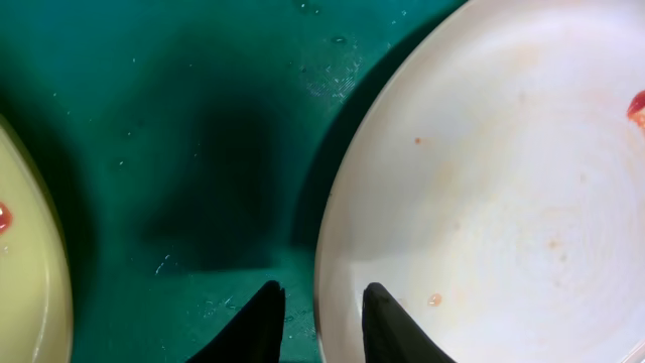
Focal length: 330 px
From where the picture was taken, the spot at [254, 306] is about 76 mm away.
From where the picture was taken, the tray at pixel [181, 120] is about 95 mm away.
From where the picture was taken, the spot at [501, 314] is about 129 mm away.
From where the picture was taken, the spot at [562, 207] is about 125 mm away.
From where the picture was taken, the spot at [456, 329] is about 126 mm away.
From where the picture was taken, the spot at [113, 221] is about 98 mm away.
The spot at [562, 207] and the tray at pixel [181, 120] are 140 mm apart.
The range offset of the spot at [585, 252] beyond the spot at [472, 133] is 22 mm.
